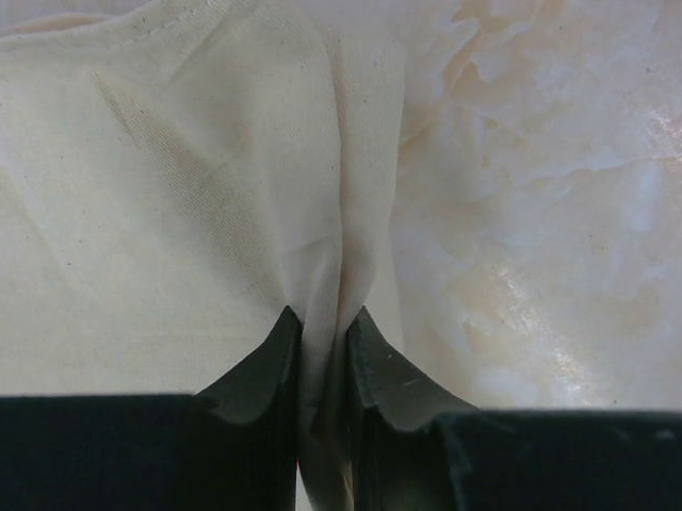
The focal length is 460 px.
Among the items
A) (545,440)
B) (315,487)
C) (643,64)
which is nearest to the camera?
(545,440)

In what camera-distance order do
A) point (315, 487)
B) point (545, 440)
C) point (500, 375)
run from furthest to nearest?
point (500, 375), point (315, 487), point (545, 440)

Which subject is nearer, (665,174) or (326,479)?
(326,479)

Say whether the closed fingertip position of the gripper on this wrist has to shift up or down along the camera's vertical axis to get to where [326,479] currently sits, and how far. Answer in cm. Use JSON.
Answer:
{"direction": "down", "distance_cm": 3.6}

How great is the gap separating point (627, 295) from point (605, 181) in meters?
0.04

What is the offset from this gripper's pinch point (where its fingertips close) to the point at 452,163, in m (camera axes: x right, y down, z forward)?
(0.048, -0.055, 0.033)

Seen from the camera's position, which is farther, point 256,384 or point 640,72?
point 640,72

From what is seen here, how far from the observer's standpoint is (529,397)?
0.19m

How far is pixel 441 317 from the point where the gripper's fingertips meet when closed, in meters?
0.06

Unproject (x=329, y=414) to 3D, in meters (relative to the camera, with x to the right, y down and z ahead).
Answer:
(-0.003, 0.040, 0.115)

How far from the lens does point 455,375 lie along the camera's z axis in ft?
0.64

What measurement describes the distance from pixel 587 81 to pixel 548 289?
77mm

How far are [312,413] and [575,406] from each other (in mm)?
89

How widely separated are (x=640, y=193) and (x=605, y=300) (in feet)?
0.14

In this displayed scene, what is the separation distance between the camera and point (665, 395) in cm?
17.7

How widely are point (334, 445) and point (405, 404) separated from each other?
48mm

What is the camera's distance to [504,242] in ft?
0.60

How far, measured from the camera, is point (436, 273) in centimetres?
19.1

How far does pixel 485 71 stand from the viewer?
17.4 cm

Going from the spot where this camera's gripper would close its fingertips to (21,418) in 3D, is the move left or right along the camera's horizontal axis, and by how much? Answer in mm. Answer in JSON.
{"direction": "left", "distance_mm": 19}

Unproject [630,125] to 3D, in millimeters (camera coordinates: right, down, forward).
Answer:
(103, -46, 165)

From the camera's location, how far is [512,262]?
183 mm

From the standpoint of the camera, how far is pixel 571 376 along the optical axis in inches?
7.25

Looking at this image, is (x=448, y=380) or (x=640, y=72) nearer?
(x=640, y=72)

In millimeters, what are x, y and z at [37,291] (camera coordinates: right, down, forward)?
(-122, 14, 181)

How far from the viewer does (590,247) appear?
0.17 meters

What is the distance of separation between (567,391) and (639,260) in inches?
2.28
